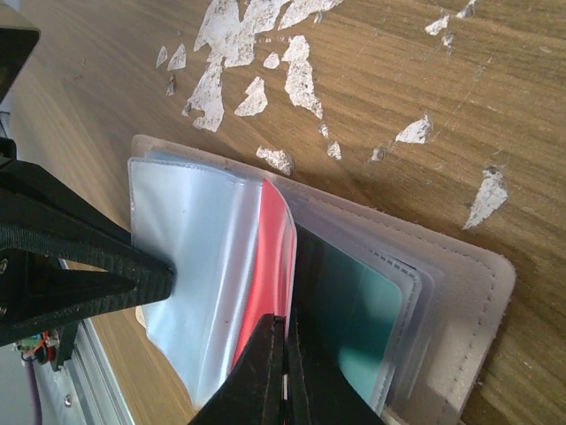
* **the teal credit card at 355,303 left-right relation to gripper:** right
